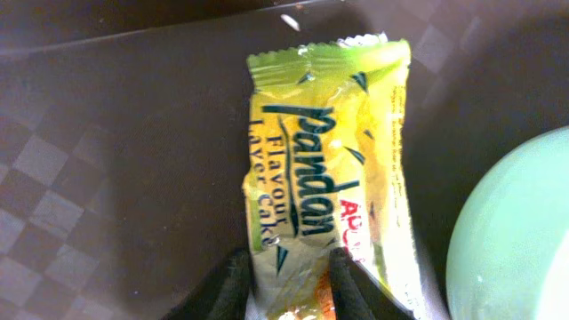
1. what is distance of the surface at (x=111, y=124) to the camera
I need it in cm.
Estimated at 9.0 cm.
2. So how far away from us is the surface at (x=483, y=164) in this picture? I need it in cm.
Roughly 10.3 cm from the viewpoint.
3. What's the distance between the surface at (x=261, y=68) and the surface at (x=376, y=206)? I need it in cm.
Approximately 5.3 cm.
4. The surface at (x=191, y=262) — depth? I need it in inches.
Its depth is about 3.7 in.
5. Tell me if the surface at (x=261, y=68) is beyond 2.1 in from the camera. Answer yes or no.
yes
